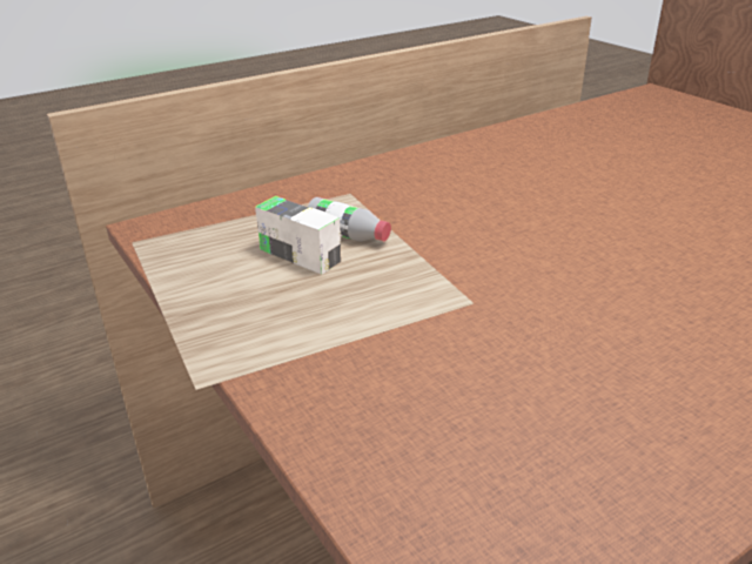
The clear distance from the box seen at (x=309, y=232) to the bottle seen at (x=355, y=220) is 3.9cm.
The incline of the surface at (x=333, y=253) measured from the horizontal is 90 deg.
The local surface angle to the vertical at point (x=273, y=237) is 0 deg.
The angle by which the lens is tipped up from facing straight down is 58 deg.
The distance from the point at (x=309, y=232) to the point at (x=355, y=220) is 10.3cm.
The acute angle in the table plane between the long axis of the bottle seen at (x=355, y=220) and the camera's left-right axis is 30 deg.
